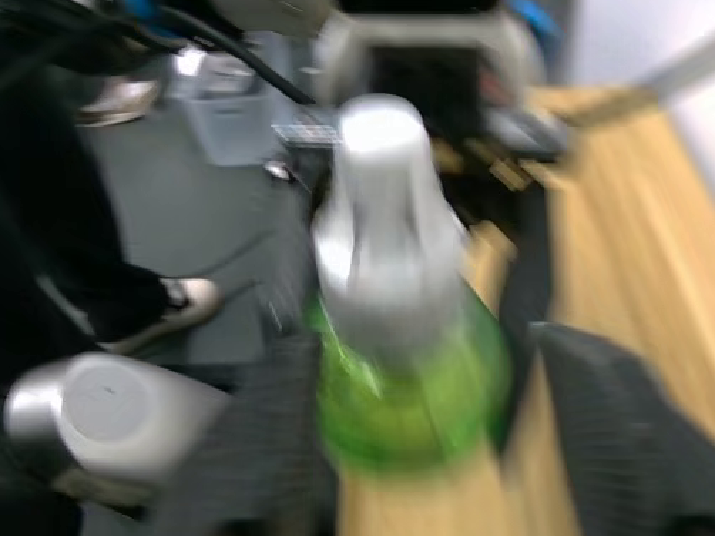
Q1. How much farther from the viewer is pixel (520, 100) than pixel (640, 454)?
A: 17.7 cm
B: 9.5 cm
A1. B

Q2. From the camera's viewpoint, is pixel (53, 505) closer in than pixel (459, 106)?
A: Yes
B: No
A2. B

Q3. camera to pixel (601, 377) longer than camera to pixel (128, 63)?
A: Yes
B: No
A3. B

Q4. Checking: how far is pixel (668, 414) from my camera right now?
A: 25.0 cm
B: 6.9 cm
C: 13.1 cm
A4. B

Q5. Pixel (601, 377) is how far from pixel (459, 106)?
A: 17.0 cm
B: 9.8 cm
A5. B

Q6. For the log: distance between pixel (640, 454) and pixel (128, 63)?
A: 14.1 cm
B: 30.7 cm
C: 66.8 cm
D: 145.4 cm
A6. B

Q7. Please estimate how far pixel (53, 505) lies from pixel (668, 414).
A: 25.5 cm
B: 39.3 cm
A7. B

